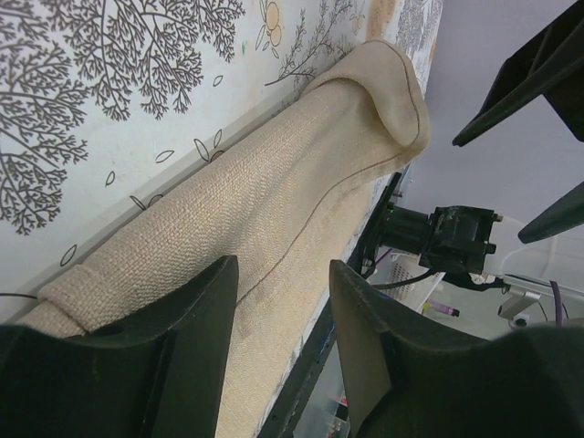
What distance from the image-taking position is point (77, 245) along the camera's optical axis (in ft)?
0.288

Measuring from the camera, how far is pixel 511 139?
652 mm

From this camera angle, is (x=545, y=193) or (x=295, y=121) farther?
(x=545, y=193)

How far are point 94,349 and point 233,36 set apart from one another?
0.359ft

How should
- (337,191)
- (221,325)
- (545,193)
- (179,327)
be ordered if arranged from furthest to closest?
1. (545,193)
2. (337,191)
3. (221,325)
4. (179,327)

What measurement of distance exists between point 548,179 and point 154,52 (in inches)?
30.63

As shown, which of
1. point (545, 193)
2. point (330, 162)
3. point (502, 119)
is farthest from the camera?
point (545, 193)

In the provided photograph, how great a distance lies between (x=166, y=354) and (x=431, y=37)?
1.905ft

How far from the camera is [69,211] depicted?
0.083 meters

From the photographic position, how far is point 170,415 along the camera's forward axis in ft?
0.223

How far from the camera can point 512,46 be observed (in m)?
0.561

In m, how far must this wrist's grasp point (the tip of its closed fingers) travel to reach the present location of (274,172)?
0.038

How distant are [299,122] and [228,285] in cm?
7.6

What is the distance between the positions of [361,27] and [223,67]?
0.153 metres

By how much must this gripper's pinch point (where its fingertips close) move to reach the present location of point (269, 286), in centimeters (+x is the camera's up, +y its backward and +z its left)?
(-1.5, -3.4, 0.6)

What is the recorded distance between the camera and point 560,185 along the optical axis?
667 millimetres

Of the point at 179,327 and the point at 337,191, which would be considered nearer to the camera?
the point at 179,327

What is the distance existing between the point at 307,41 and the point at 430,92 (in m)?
0.579

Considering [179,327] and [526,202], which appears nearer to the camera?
[179,327]

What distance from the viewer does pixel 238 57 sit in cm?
12.5

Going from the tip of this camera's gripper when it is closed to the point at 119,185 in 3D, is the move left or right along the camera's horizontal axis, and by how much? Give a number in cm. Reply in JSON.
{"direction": "left", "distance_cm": 4.2}

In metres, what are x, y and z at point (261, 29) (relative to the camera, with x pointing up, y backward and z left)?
(0.072, -0.133, 0.009)

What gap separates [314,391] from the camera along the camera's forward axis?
17.04 inches

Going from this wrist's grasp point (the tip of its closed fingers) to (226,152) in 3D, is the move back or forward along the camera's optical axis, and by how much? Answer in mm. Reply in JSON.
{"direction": "back", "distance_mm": 20}

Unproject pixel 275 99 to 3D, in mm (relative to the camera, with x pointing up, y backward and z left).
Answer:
(54, -156, 4)

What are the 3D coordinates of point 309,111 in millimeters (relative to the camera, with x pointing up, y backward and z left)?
(50, -163, -11)

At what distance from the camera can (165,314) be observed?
85 mm
